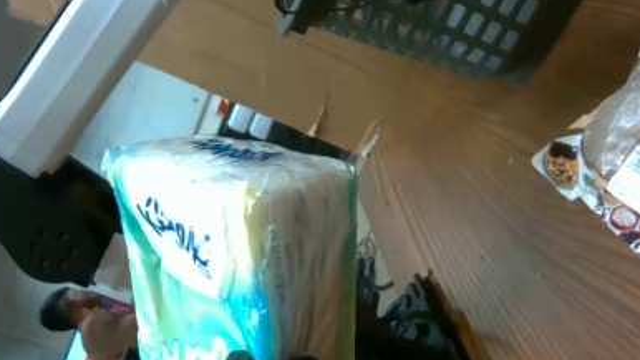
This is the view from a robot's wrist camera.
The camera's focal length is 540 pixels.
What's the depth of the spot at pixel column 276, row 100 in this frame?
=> ~994 mm
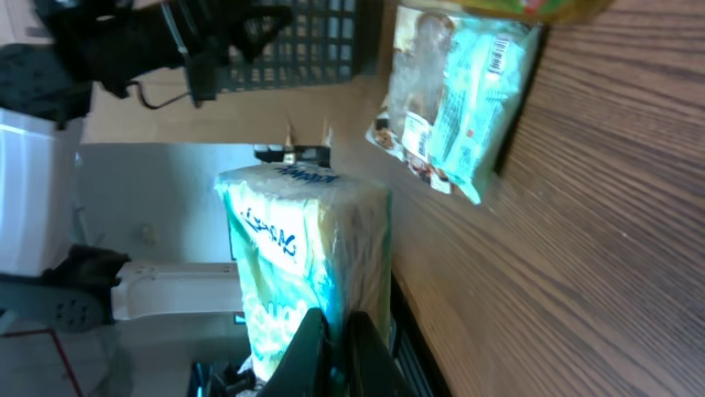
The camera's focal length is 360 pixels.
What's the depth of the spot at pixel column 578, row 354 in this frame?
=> ~204 mm
